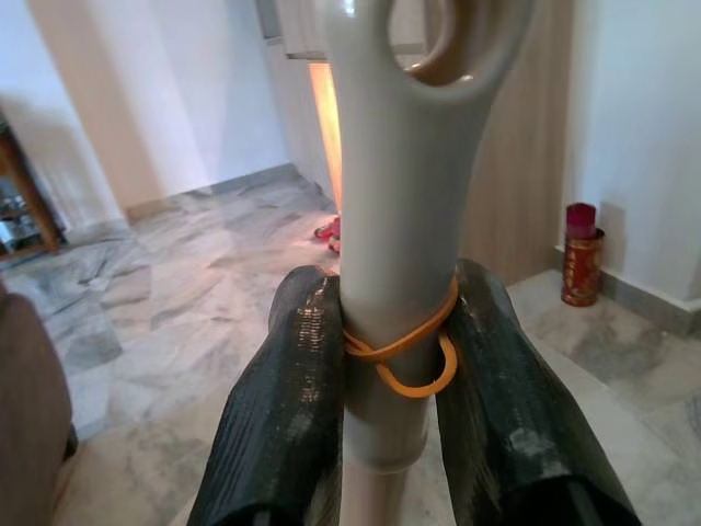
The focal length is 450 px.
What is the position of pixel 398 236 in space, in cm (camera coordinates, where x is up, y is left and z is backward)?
(0.4, -0.6, -6.6)

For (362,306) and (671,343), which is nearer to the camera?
(362,306)

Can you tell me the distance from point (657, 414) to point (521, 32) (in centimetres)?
119.9

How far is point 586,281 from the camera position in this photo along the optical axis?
1.29 m

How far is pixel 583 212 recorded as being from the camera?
1.23 meters

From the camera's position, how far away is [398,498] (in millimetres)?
116

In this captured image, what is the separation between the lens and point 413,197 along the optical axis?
63mm

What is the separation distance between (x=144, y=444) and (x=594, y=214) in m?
1.35

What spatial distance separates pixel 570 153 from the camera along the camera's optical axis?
133.5cm

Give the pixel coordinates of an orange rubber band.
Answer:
(406, 389)

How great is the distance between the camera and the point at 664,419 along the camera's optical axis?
99.0 centimetres

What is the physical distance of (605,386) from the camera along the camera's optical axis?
107.9 cm

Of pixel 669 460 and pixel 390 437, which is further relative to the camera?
pixel 669 460

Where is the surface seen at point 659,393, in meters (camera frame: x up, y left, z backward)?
(-0.310, -0.708, -1.039)

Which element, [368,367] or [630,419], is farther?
[630,419]

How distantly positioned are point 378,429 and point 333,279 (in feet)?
0.11

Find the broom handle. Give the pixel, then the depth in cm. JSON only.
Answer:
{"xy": [395, 274], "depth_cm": 6.9}

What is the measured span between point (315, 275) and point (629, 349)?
1.32 meters

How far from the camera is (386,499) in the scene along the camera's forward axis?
0.369ft
